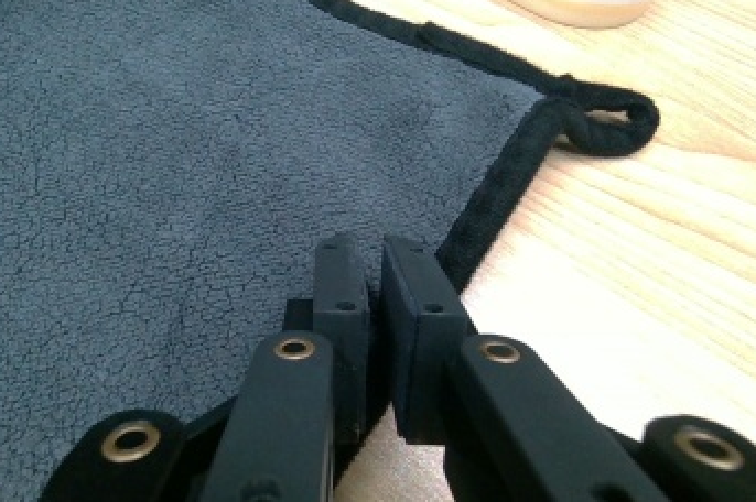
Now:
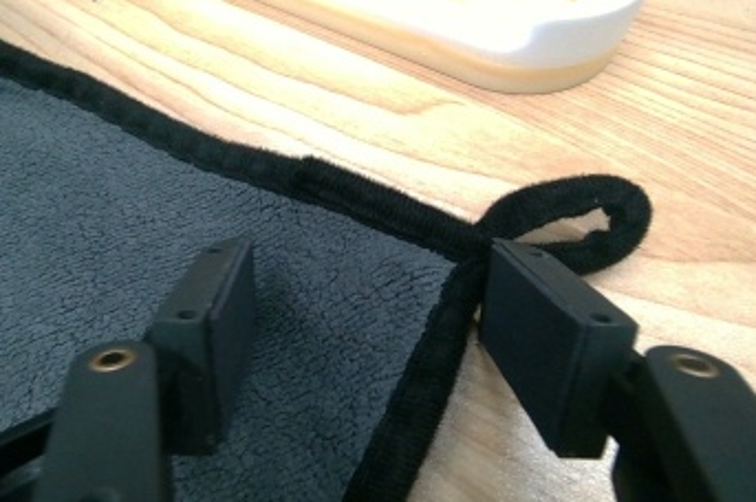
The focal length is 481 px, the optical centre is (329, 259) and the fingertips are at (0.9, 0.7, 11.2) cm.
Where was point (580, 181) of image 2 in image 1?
[617, 90]
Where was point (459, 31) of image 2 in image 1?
out of view
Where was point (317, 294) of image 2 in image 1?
[435, 110]
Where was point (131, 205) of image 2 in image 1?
[278, 41]
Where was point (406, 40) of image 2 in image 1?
out of view
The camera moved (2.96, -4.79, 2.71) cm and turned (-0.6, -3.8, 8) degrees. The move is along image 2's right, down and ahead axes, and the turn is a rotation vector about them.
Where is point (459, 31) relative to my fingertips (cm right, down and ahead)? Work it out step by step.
Same point in image 1: out of view, so can't triangulate
Depth ≈ 13.5 cm
Right of the camera = (x - centre x) × depth / focal length = (459 - 329) × 13.5 / 481 = 3.6 cm
Down from the camera = (y - centre y) × depth / focal length = (31 - 259) × 13.5 / 481 = -6.4 cm
Offset = (right, down, depth) - fingertips = (3.6, -6.4, 13.5) - (0.9, 0.7, 11.2) = (2.7, -7.1, 2.3) cm
Between the fingers? no
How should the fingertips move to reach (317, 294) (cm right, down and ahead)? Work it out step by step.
Same point in image 1: (435, 110)
Lens distortion: small
Corrected for the turn = (435, 110) rotated by (0.6, 3.8, -8) degrees = (447, 86)
Disparity in y = 86 - 294 = -208 px
Pixels from centre = 86 - 259 = -173 px
Depth = (focal length × move down - pixels from centre × move ahead) / disparity = (481 × (-4.79) - (-173) × 2.71) / (-208) = (-2303.99 - (-468.83)) / (-208) = -1835.16 / (-208) = 8.8 cm
Right of the camera = (x - centre x) × depth / focal length = (317 - 329) × 8.8 / 481 = -0.2 cm
Down from the camera = (y - centre y) × depth / focal length = (294 - 259) × 8.8 / 481 = 0.6 cm
Offset = (right, down, depth) - fingertips = (-0.2, 0.6, 8.8) - (0.9, 0.7, 11.2) = (-1.1, -0.1, -2.4) cm
Between the fingers? yes
